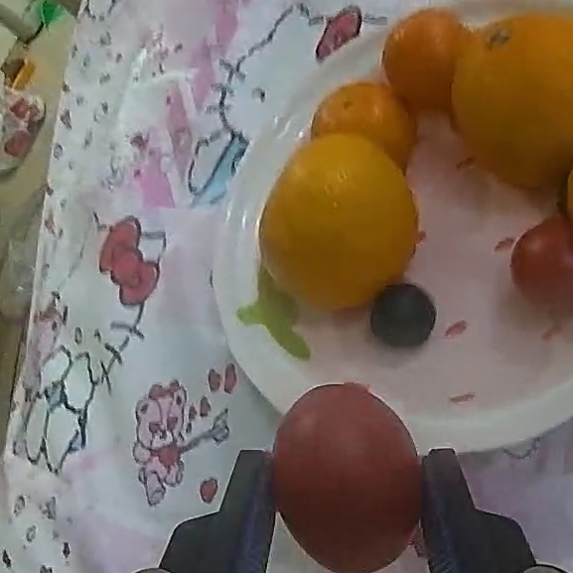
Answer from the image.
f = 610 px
Input: Going by the picture, should the small red tomato at (556, 257) be shifted left or right to make it more off-centre?
Output: right
Input: To put a marker next to the dark berry on the side farthest from the small red tomato at (556, 257), should it go on the left or right of the dark berry in the photo?
Output: left
